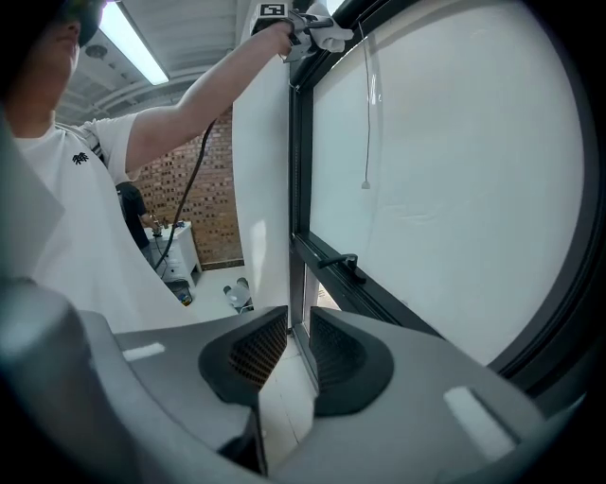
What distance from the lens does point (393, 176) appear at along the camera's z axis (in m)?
0.227

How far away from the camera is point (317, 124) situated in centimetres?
43.5

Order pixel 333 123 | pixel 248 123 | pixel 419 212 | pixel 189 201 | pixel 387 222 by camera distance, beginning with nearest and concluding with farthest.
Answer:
pixel 419 212 < pixel 387 222 < pixel 333 123 < pixel 248 123 < pixel 189 201

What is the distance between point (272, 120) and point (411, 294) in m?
0.755

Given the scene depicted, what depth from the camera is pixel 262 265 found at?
2.465ft

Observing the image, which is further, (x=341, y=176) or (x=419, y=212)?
(x=341, y=176)

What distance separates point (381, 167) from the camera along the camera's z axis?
0.814 feet

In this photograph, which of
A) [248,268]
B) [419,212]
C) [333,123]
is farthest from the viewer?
[248,268]

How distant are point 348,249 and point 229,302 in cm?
127.2

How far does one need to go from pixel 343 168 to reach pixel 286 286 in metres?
0.709

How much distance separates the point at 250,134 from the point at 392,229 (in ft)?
2.097

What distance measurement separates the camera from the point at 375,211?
28.4 cm

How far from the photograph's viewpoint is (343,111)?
0.992 ft

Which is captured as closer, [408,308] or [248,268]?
[408,308]

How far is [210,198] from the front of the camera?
1474 millimetres

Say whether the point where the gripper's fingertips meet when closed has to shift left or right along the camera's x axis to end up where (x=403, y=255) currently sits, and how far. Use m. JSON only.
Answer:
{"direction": "right", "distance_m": 0.198}

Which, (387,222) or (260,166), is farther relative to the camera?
(260,166)

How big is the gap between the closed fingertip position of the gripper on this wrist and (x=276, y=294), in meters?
0.806

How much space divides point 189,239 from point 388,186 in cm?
192.3

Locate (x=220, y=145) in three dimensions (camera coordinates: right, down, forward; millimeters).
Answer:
(-909, -1056, 1299)

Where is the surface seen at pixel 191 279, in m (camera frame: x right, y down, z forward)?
(-1.248, 0.456, 1.360)

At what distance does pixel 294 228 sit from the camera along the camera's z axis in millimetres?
645

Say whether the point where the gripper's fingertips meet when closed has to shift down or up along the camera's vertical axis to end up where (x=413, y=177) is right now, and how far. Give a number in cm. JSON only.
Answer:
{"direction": "up", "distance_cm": 15.7}

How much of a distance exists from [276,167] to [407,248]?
1.895ft

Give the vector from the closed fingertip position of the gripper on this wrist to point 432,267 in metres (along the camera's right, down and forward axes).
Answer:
(0.220, -0.006, 0.076)

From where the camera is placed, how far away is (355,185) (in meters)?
0.328

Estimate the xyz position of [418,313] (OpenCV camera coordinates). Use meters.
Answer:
(0.219, 0.139, 0.205)
